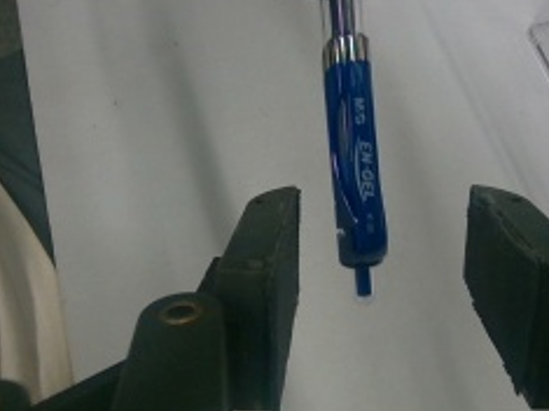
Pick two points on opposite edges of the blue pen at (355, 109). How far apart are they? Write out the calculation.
Actual size ~ 1.1 cm
Edge pixels: (328, 112), (373, 108)
Apparent size = sqrt((373 - 328)**2 + (112 - 108)**2) = 45 px
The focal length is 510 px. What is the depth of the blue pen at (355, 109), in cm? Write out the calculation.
Depth = focal length * actual size / apparent size = 510 * 1.1 / 45 = 12.5 cm
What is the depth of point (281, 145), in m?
0.233
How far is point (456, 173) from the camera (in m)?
0.228
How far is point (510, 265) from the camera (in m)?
0.082
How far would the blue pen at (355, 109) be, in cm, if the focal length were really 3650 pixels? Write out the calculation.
Depth = focal length * actual size / apparent size = 3650 * 1.1 / 45 = 89.2 cm
